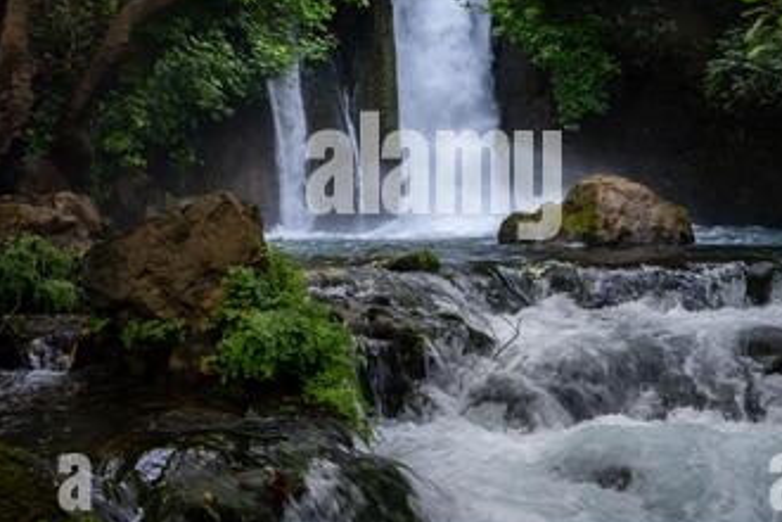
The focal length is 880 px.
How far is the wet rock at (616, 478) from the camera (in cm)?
575.0
